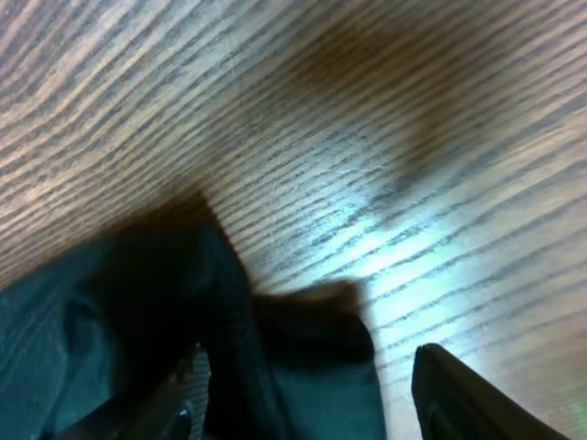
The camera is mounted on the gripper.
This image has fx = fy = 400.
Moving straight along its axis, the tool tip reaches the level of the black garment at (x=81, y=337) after 2 cm.
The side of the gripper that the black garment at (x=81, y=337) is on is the left.
